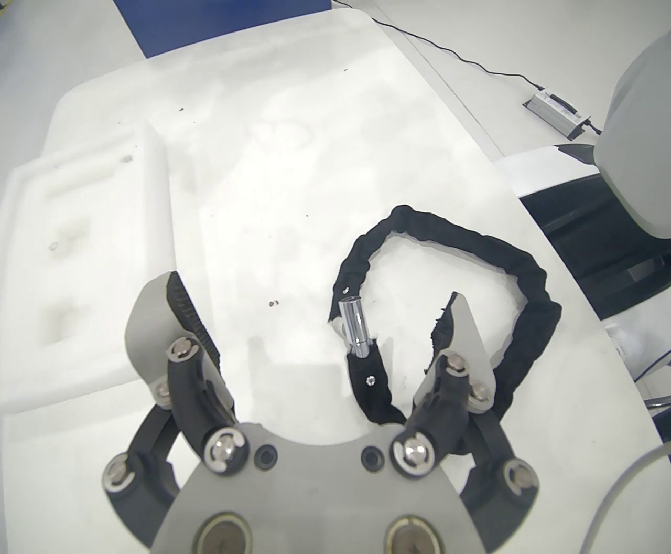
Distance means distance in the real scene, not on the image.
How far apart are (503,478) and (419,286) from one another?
0.19m

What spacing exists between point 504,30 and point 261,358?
2.36m

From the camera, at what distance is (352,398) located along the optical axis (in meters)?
0.21

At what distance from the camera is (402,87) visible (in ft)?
1.14

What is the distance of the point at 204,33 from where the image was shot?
46.4 cm

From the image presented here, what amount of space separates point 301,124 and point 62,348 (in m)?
0.36

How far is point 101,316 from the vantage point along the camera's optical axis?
213 mm

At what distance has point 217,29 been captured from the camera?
462mm

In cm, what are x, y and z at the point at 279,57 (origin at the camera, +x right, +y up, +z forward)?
(-6.9, 36.8, 39.4)

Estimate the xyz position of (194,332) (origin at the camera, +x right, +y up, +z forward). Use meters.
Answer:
(-0.049, -0.019, 0.096)

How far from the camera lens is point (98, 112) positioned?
381 mm

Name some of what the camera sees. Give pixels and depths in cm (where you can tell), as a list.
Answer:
- chain (537, 288)
- silver cylinder (354, 328): 19.4 cm

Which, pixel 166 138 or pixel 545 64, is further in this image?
pixel 545 64

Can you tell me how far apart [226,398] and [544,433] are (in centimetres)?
24.6

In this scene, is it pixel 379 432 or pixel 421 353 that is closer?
pixel 379 432

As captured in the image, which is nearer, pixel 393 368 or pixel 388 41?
pixel 393 368

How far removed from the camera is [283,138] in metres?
0.32

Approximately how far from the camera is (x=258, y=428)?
64mm
